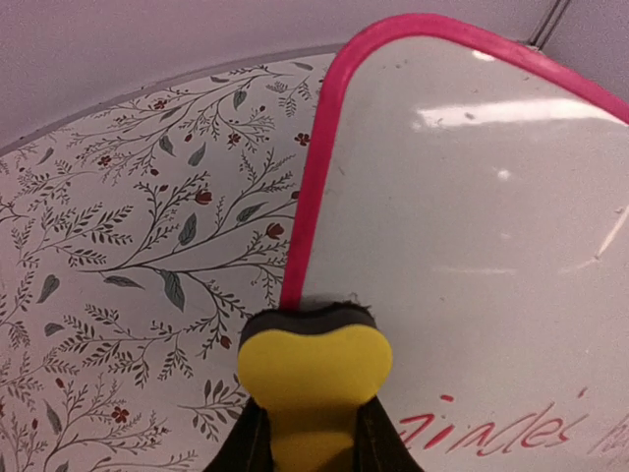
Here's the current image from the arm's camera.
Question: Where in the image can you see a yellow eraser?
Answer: (313, 379)

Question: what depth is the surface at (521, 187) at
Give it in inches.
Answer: Approx. 3.0 in

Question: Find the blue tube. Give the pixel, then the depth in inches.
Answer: There isn't a blue tube in this view.

